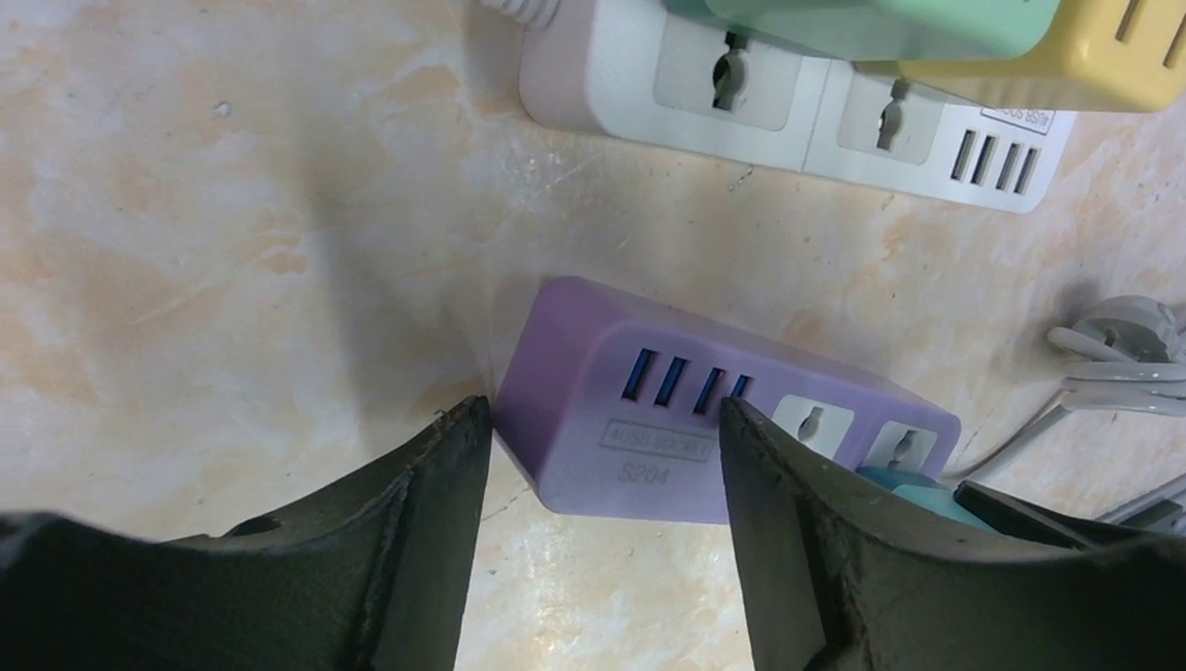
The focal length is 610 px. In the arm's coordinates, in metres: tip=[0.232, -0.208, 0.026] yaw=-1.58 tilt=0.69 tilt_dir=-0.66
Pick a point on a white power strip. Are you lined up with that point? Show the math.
White power strip: at (635, 76)
Where the gripper would land, going straight down: (603, 414)
Error right in the image ≈ -0.003 m
Error up in the image ≈ 0.076 m
Image right, in the arm's axes = (cos(yaw), sin(yaw)) = (cos(-1.58), sin(-1.58)) = (-0.009, -1.000)
Image up, in the arm's axes = (-sin(yaw), cos(yaw)) = (1.000, -0.009)
Move = error right × image right + error up × image up = -0.003 × (-0.009, -1.000) + 0.076 × (1.000, -0.009) = (0.076, 0.002) m
Goal = tip + move = (0.232, -0.208) + (0.076, 0.002) = (0.308, -0.206) m
Length of the move = √(0.076² + 0.002²) = 0.076 m
Lined up (within 0.02 m)? 0.076 ≥ 0.02, so no
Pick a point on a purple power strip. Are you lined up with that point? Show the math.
Purple power strip: at (624, 373)
Where the gripper would land, going straight down: (603, 414)
Error right in the image ≈ -0.003 m
Error up in the image ≈ 0.018 m
Image right, in the arm's axes = (cos(yaw), sin(yaw)) = (cos(-1.58), sin(-1.58)) = (-0.009, -1.000)
Image up, in the arm's axes = (-sin(yaw), cos(yaw)) = (1.000, -0.009)
Move = error right × image right + error up × image up = -0.003 × (-0.009, -1.000) + 0.018 × (1.000, -0.009) = (0.018, 0.003) m
Goal = tip + move = (0.232, -0.208) + (0.018, 0.003) = (0.250, -0.205) m
Length of the move = √(0.018² + 0.003²) = 0.018 m
Lined up (within 0.02 m)? 0.018 < 0.02, so yes
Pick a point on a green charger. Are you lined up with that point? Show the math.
Green charger: at (842, 28)
Where the gripper would land, going straight down: (603, 414)
Error right in the image ≈ 0.016 m
Error up in the image ≈ 0.082 m
Image right, in the arm's axes = (cos(yaw), sin(yaw)) = (cos(-1.58), sin(-1.58)) = (-0.009, -1.000)
Image up, in the arm's axes = (-sin(yaw), cos(yaw)) = (1.000, -0.009)
Move = error right × image right + error up × image up = 0.016 × (-0.009, -1.000) + 0.082 × (1.000, -0.009) = (0.082, -0.017) m
Goal = tip + move = (0.232, -0.208) + (0.082, -0.017) = (0.314, -0.225) m
Length of the move = √(0.082² + (-0.017)²) = 0.084 m
Lined up (within 0.02 m)? 0.084 ≥ 0.02, so no
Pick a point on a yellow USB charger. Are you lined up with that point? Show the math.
Yellow USB charger: at (1105, 63)
Where the gripper would land, going straight down: (603, 414)
Error right in the image ≈ 0.058 m
Error up in the image ≈ 0.078 m
Image right, in the arm's axes = (cos(yaw), sin(yaw)) = (cos(-1.58), sin(-1.58)) = (-0.009, -1.000)
Image up, in the arm's axes = (-sin(yaw), cos(yaw)) = (1.000, -0.009)
Move = error right × image right + error up × image up = 0.058 × (-0.009, -1.000) + 0.078 × (1.000, -0.009) = (0.077, -0.059) m
Goal = tip + move = (0.232, -0.208) + (0.077, -0.059) = (0.309, -0.267) m
Length of the move = √(0.077² + (-0.059)²) = 0.097 m
Lined up (within 0.02 m)? 0.097 ≥ 0.02, so no
